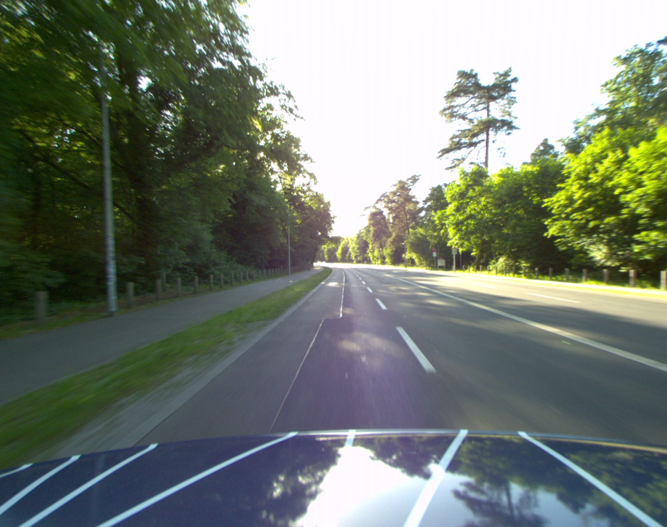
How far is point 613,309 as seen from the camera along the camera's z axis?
9237 millimetres

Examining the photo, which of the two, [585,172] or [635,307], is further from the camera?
[585,172]

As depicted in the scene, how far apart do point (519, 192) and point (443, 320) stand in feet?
79.6

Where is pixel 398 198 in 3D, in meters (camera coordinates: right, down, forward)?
(13.97, -13.66, 68.80)

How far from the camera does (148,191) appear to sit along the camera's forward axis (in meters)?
14.8

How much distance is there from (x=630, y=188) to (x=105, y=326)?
23448 millimetres

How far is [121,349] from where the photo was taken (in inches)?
268

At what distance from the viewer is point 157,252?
16159 mm

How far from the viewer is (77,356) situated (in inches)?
252

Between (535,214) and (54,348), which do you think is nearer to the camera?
(54,348)

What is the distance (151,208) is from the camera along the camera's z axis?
589 inches

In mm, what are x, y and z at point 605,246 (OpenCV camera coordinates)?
(15421, -939, 17804)

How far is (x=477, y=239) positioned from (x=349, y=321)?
91.1ft

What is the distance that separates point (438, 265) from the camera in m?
59.8

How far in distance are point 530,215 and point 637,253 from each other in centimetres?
1195

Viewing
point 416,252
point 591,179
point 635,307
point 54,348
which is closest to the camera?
point 54,348

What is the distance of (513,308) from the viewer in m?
10.2

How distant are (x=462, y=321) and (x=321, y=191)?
143 ft

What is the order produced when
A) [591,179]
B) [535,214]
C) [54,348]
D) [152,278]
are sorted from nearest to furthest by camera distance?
[54,348], [152,278], [591,179], [535,214]

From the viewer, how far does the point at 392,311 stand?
10.6 meters

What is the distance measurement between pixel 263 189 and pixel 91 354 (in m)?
26.5

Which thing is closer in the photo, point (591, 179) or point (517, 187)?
point (591, 179)

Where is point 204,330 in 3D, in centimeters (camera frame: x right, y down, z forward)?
(-294, 154, 777)
